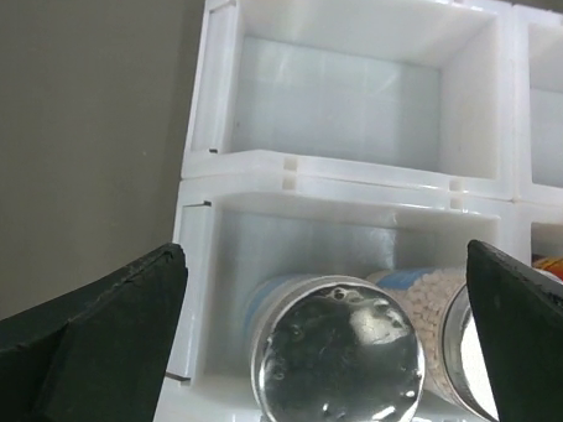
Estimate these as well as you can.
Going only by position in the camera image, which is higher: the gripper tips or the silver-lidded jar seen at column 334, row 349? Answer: the gripper tips
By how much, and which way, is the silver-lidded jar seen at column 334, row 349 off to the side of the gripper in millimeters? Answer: 4 mm right
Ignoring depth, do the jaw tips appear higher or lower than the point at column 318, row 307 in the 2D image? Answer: higher
